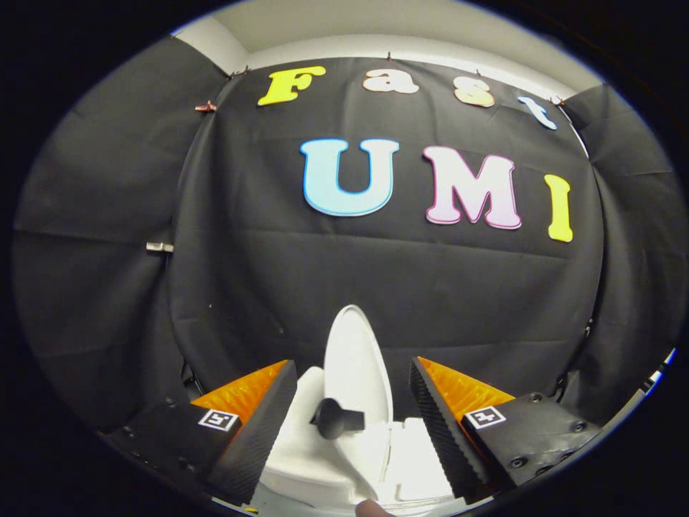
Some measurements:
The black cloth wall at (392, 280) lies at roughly 72 cm from the camera.
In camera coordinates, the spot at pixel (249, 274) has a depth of 76 cm.
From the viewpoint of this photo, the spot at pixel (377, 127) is 74 cm away.
